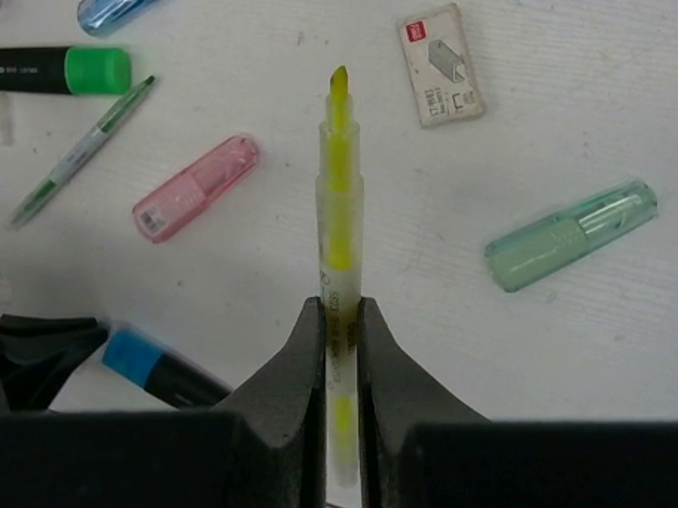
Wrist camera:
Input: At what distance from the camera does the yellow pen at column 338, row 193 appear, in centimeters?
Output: The depth is 11.6 cm.
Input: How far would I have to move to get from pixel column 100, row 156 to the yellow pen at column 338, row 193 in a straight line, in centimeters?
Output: Somewhere around 28.0 cm.
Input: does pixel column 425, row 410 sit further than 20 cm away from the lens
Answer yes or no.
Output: No.
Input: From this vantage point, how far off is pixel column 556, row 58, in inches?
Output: I'd say 10.9 in.
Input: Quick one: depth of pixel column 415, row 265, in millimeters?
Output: 318 mm, roughly.
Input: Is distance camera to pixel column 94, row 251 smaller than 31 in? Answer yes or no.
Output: Yes.
